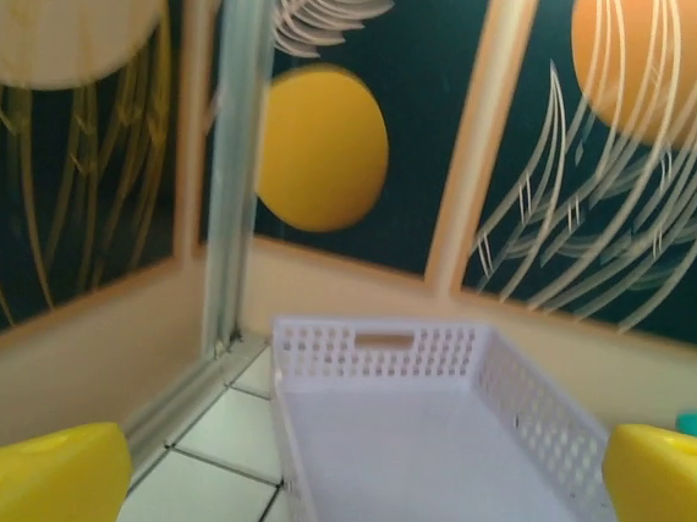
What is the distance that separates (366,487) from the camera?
39.1 cm

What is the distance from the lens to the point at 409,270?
0.56m

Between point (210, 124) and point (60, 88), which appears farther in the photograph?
point (210, 124)

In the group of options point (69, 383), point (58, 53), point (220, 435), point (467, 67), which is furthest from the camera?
point (467, 67)

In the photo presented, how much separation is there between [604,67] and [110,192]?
0.46 metres

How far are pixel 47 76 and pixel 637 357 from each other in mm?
593

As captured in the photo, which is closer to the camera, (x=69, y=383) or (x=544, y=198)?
(x=69, y=383)

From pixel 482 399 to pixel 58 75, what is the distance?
0.48m

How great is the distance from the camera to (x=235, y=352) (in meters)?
0.58

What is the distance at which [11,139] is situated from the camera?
0.31 metres

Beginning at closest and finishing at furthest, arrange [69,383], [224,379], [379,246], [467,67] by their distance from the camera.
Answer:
[69,383] < [467,67] < [224,379] < [379,246]

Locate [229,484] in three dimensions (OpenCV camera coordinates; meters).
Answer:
(-0.094, 0.177, 0.380)

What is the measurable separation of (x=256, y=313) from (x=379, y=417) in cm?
23.0

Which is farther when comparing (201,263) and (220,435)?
(201,263)

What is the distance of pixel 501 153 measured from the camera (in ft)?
1.63

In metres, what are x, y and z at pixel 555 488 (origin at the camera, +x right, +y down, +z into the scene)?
(0.182, 0.200, 0.415)

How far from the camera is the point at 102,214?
398 mm

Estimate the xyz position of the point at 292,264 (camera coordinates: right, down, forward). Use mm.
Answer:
(-68, 5, 596)

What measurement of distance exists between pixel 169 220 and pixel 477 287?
1.105 ft

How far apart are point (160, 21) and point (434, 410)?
1.462ft

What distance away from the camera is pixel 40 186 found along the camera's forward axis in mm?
336

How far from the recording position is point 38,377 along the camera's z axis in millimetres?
358

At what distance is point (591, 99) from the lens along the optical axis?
461mm
